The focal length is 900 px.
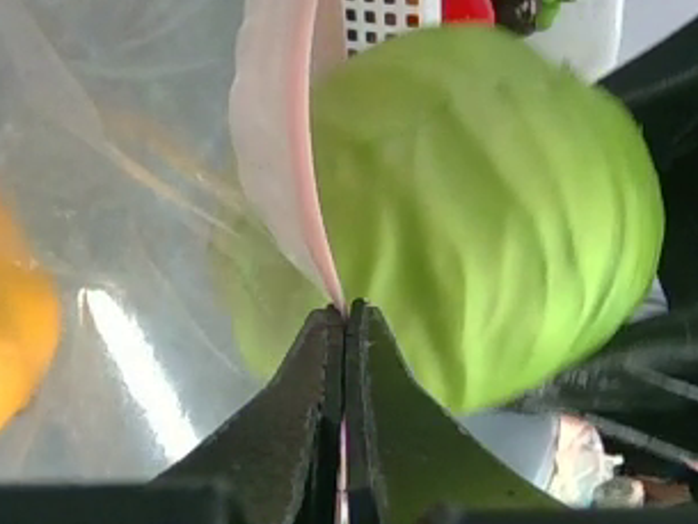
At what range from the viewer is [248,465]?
0.276ft

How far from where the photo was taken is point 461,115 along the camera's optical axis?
164 mm

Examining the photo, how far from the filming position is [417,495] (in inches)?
3.04

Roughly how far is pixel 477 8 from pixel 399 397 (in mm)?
451

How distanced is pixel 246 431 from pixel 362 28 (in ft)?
1.237

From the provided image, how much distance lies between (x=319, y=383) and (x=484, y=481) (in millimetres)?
32

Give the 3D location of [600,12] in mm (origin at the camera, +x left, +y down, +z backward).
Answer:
(-194, -193, -682)

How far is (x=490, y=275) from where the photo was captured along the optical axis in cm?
16.0

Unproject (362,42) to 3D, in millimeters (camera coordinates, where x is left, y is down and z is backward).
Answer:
(-7, -111, -449)

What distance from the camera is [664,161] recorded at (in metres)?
0.249

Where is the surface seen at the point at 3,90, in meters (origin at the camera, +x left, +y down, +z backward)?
(0.118, -0.059, -0.303)

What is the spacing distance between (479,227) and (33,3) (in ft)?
0.753

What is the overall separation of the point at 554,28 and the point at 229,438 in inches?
25.68

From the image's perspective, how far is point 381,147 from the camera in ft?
0.531

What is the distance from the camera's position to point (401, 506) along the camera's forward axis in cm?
7.4

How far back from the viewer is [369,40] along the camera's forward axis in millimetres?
449

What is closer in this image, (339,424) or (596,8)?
(339,424)

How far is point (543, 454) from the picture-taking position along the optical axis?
1.106 meters
